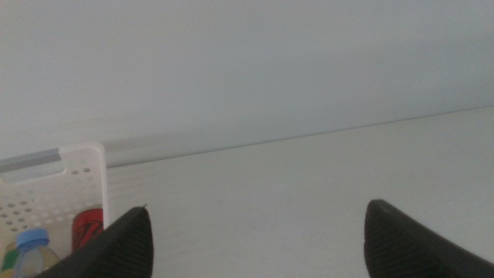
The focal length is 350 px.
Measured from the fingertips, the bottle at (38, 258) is 39 centimeters away.
